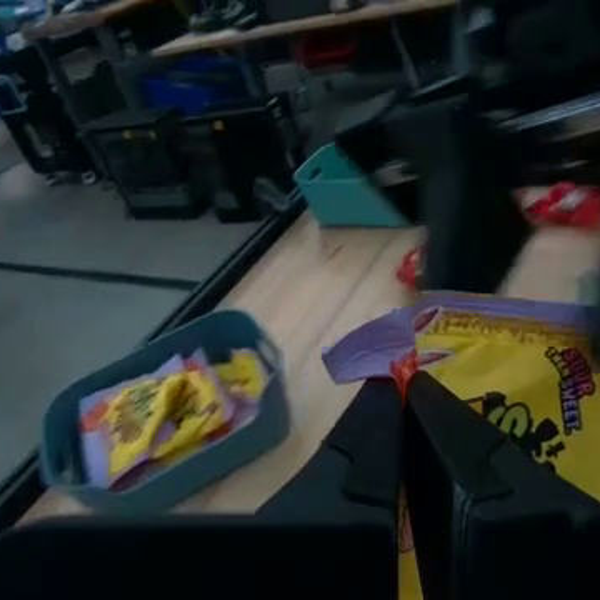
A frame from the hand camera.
Give the true size of the teal bin at pixel (225, 332) along its longest axis. (Unit: m) Roughly is fine. Return JSON.
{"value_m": 0.15}
distance from camera to the teal bin at pixel (225, 332) (m)? Roughly is fine. Return JSON.
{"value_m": 0.40}
